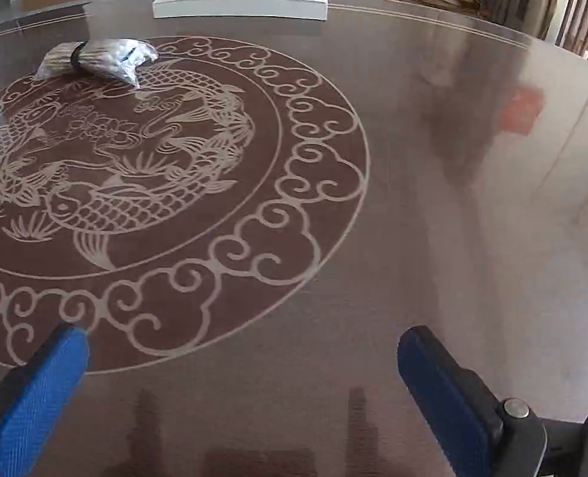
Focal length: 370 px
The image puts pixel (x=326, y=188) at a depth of 210 mm.
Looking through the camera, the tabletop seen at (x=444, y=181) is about 221 mm away.
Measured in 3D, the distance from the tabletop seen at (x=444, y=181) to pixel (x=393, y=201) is 44 mm.
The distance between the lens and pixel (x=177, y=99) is 258 mm.
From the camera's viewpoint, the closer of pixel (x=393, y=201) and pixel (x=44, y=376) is pixel (x=44, y=376).
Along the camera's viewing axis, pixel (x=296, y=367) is 149 mm out.
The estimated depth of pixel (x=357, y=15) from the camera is 389 mm.
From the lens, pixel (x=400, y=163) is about 228 mm away.
